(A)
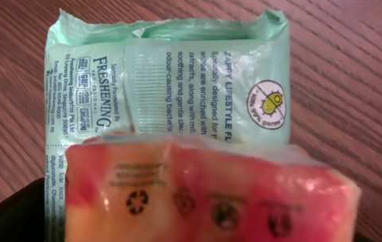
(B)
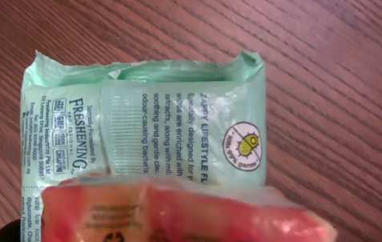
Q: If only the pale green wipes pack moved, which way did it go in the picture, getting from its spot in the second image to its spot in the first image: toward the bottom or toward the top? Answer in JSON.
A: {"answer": "toward the top"}
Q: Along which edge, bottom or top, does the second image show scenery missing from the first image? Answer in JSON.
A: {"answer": "top"}
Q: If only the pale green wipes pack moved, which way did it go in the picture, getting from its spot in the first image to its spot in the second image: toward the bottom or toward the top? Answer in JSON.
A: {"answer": "toward the bottom"}
